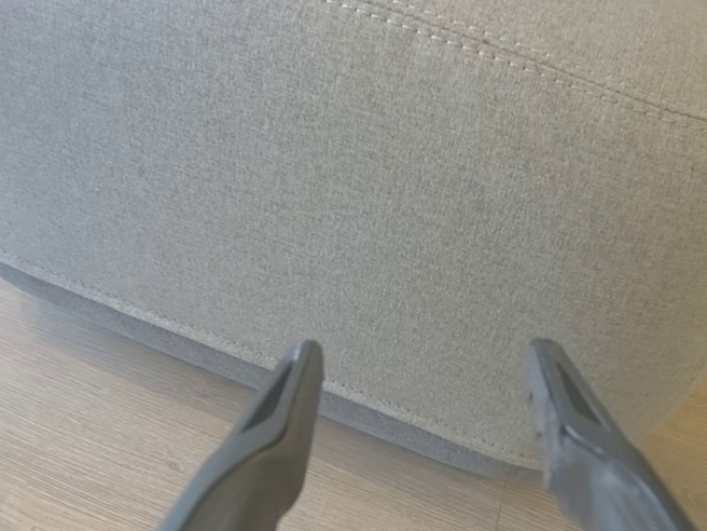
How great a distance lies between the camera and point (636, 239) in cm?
21.2

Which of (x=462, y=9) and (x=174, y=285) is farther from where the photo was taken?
(x=174, y=285)

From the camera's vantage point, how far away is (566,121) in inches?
8.17

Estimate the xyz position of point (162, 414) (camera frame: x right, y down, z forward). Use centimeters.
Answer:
(-15.3, 12.1, 44.9)

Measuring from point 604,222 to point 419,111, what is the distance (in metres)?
0.091

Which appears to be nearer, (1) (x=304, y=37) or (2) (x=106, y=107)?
(1) (x=304, y=37)

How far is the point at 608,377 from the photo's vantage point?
0.251 m

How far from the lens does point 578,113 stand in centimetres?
20.6

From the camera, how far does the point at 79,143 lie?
0.306m

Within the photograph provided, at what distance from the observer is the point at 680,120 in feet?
0.661

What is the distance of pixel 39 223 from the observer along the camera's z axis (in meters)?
0.363

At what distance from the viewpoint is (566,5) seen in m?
0.219

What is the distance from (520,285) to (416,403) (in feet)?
0.376

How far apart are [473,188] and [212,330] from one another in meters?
0.204

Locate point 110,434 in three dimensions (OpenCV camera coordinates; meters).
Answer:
(-0.186, 0.131, 0.432)

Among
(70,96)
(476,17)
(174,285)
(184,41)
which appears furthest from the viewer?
(174,285)

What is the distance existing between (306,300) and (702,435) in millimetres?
451

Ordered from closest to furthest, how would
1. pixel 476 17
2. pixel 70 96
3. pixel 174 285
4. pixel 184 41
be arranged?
pixel 476 17 → pixel 184 41 → pixel 70 96 → pixel 174 285

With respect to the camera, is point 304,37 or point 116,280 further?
point 116,280

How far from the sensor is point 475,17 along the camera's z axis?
0.713 ft

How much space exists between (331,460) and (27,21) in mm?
343

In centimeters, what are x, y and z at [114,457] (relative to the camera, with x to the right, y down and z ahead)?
(-17.8, 14.4, 41.9)

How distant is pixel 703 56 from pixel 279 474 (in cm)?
24.6
